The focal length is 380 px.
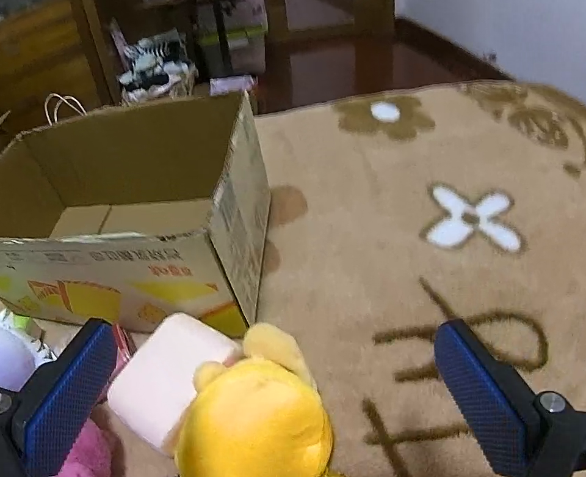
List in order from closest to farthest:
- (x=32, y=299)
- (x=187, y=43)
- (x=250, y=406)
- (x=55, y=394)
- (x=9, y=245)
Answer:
(x=55, y=394), (x=250, y=406), (x=9, y=245), (x=32, y=299), (x=187, y=43)

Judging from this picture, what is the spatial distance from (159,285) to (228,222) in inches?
2.23

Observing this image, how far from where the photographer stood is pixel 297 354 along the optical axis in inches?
7.68

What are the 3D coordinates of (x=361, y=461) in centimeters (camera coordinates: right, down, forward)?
(4.0, 13.0, 19.0)

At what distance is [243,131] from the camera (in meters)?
0.243

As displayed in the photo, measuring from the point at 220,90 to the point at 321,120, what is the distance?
92.8cm

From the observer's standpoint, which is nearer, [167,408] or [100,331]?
[100,331]

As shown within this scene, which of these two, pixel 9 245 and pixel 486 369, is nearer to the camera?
pixel 486 369

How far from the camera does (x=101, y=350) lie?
0.299 feet

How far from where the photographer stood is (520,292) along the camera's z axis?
0.245m

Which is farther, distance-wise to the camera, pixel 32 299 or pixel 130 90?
pixel 130 90

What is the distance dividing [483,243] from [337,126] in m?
0.211

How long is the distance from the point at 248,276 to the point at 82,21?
3.997ft

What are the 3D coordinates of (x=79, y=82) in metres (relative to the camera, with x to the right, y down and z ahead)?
(-0.804, -0.578, 1.169)

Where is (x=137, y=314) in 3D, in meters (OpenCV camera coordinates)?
(-0.107, 0.053, 0.242)

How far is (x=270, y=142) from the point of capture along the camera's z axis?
407 millimetres

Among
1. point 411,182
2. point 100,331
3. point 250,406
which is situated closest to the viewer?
point 100,331

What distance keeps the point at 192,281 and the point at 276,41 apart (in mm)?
1940

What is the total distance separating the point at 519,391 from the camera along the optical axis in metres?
0.069

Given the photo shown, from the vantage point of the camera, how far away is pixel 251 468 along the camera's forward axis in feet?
0.514

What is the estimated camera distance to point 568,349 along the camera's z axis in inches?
8.31

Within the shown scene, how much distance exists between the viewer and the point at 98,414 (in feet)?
0.725

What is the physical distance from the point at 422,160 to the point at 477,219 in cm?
9.1
